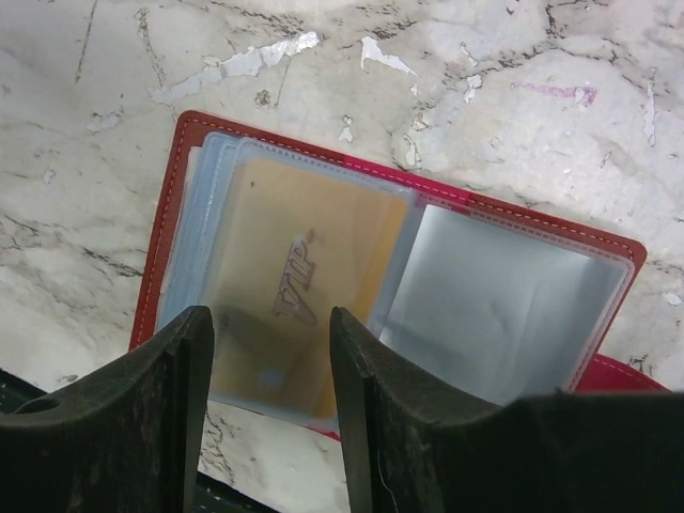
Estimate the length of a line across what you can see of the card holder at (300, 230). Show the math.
Real size ≈ 16.2 cm
Edges: (152, 239), (586, 366)
Apparent size = √((586 − 152)² + (366 − 239)²) = 452 px
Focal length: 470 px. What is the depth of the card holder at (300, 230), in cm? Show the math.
Distance = focal length × real size / apparent size = 470 × 16.2 / 452 = 16.8 cm
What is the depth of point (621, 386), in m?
0.164
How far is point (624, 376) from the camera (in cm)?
16.3
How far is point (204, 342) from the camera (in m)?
0.138
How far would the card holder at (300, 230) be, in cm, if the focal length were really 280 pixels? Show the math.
Distance = focal length × real size / apparent size = 280 × 16.2 / 452 = 10.0 cm
